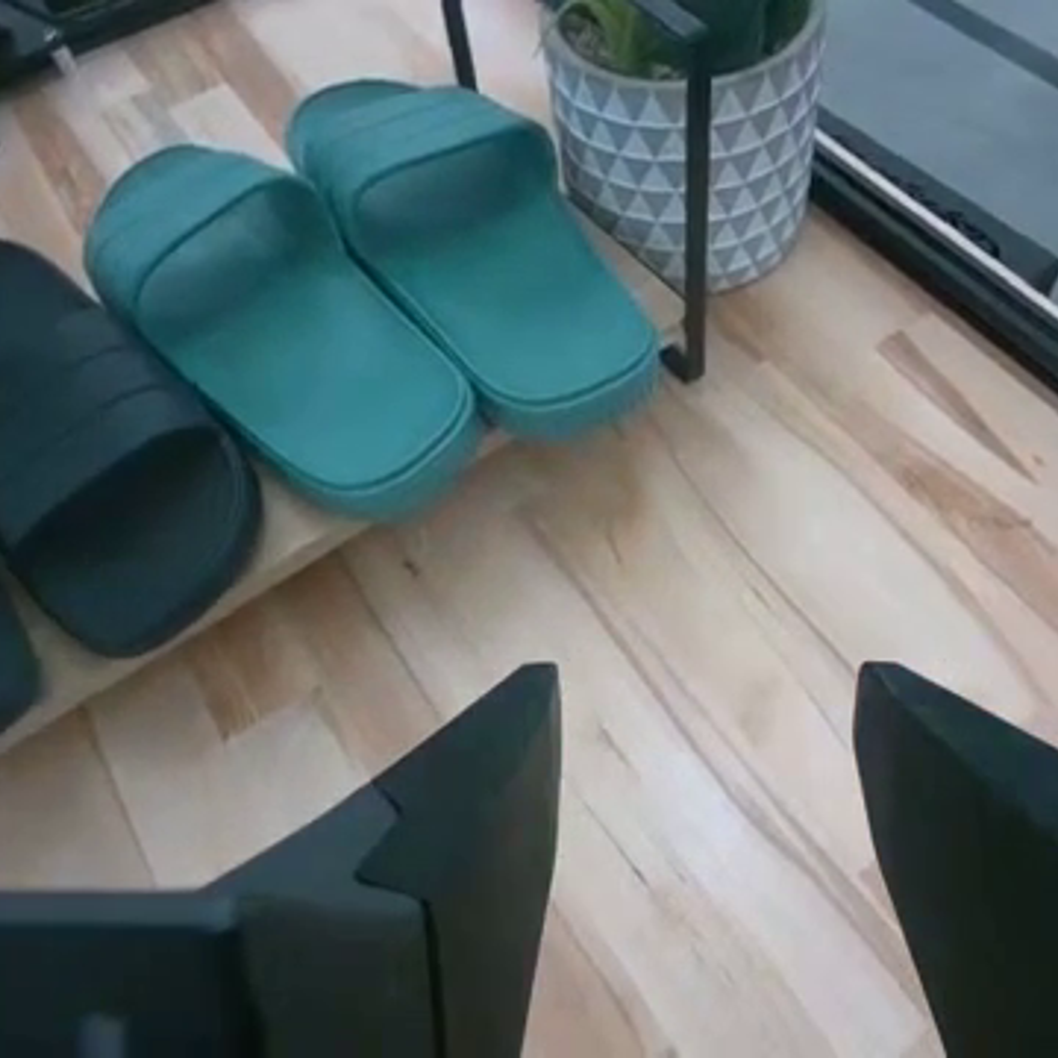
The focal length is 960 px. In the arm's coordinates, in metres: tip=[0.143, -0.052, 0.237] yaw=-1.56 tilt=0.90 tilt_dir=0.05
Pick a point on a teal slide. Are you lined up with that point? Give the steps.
Teal slide: pixel (430, 163)
Where the gripper would land if it went straight down: (679, 968)
Offset right in the image: about -0.104 m
Offset up in the image: about 0.318 m
Image right, in the arm's axes = (cos(yaw), sin(yaw)) = (cos(-1.56), sin(-1.56)) = (0.011, -1.000)
Image up, in the arm's axes = (-sin(yaw), cos(yaw)) = (1.000, 0.011)
Move = offset right * image right + offset up * image up = -0.104 * (0.011, -1.000) + 0.318 * (1.000, 0.011) = (0.317, 0.107) m
Goal = tip + move = (0.143, -0.052) + (0.317, 0.107) = (0.460, 0.055) m
Length of the move = sqrt(0.317^2 + 0.107^2) = 0.335 m
Lined up (within 0.02 m)? 0.335 >= 0.02, so no
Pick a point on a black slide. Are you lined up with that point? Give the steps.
Black slide: pixel (98, 474)
Where the gripper would land if it went straight down: (679, 968)
Offset right in the image: about -0.212 m
Offset up in the image: about 0.157 m
Image right, in the arm's axes = (cos(yaw), sin(yaw)) = (cos(-1.56), sin(-1.56)) = (0.011, -1.000)
Image up, in the arm's axes = (-sin(yaw), cos(yaw)) = (1.000, 0.011)
Move = offset right * image right + offset up * image up = -0.212 * (0.011, -1.000) + 0.157 * (1.000, 0.011) = (0.155, 0.214) m
Goal = tip + move = (0.143, -0.052) + (0.155, 0.214) = (0.298, 0.162) m
Length of the move = sqrt(0.155^2 + 0.214^2) = 0.264 m
Lined up (within 0.02 m)? 0.264 >= 0.02, so no
